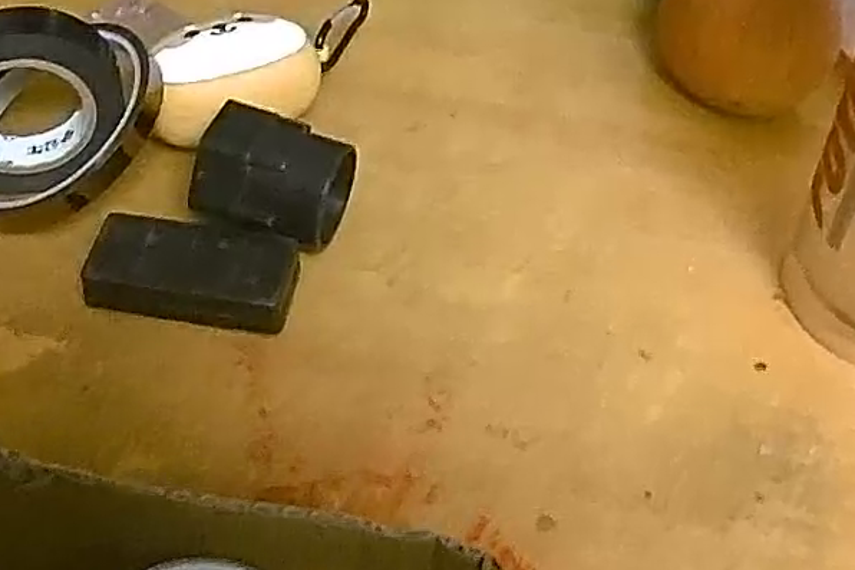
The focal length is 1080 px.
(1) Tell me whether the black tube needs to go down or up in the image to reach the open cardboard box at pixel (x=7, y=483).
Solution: down
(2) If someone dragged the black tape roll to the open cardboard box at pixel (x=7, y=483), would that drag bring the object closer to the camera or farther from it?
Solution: closer
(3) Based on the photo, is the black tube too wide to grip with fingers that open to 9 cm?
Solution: no
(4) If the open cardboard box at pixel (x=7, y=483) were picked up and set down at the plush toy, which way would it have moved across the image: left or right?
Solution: right
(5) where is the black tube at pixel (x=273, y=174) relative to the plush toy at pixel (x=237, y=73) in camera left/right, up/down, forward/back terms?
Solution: right 1.5 cm, down 4.2 cm, back 3.0 cm
